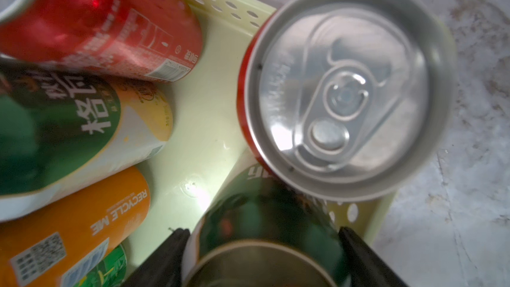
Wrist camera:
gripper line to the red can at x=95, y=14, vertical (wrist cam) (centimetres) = 9 up
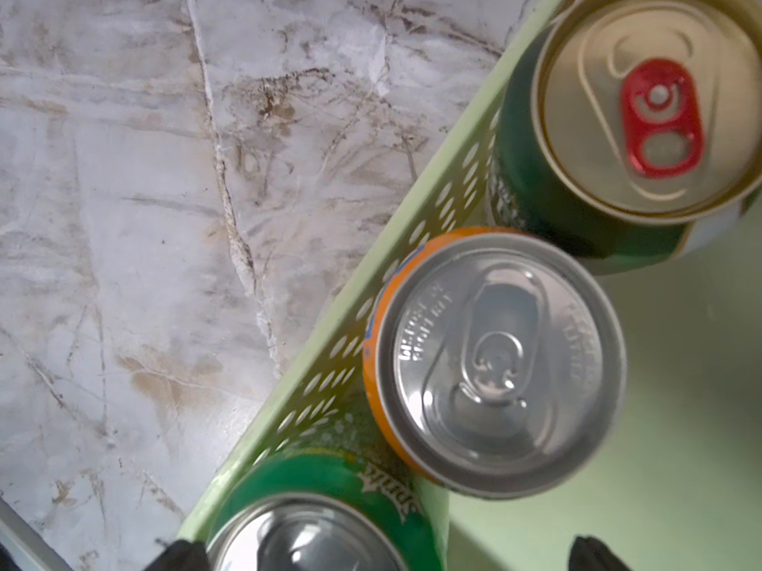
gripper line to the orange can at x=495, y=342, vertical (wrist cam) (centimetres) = 3 up
